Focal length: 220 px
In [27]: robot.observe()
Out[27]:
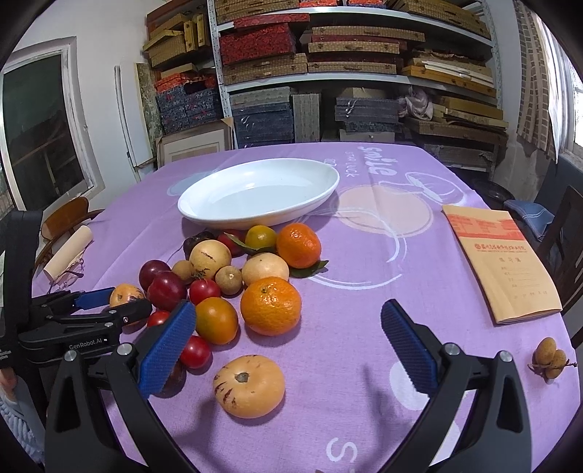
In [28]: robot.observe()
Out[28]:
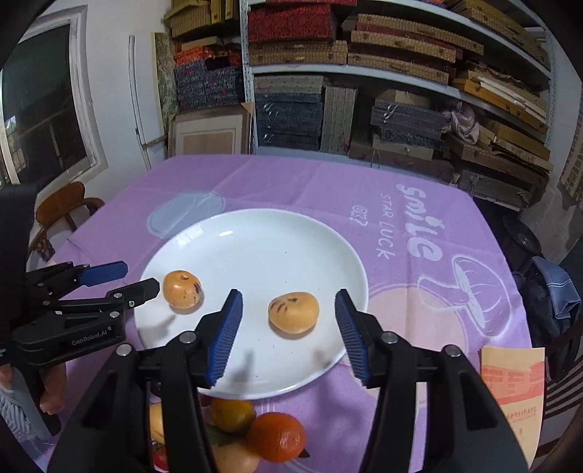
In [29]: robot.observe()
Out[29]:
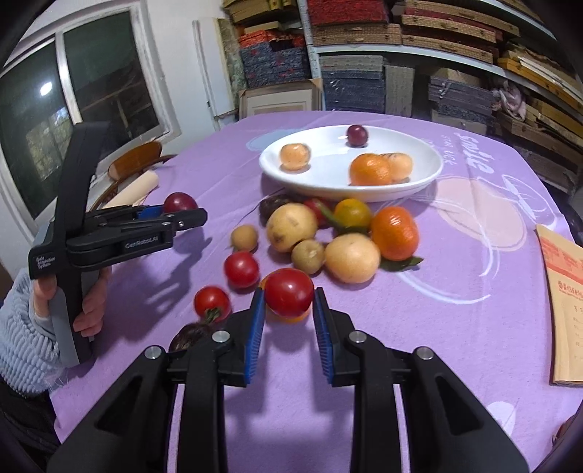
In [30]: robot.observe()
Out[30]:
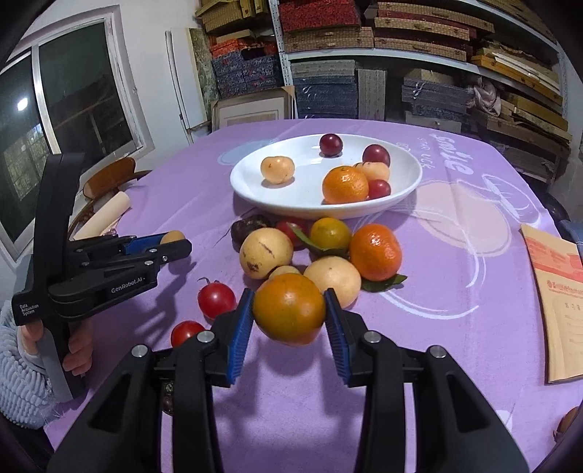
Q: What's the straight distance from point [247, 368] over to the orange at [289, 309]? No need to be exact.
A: roughly 8 cm
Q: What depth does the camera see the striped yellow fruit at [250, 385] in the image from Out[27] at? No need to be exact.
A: roughly 11 cm
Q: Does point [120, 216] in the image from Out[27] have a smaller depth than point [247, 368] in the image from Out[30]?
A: no
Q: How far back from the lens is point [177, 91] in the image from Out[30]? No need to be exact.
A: roughly 115 cm
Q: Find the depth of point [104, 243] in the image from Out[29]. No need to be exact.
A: roughly 11 cm
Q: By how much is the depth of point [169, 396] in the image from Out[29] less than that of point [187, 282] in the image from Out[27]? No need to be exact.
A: 17 cm
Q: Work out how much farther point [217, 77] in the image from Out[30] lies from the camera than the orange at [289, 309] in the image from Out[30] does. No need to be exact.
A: roughly 124 cm
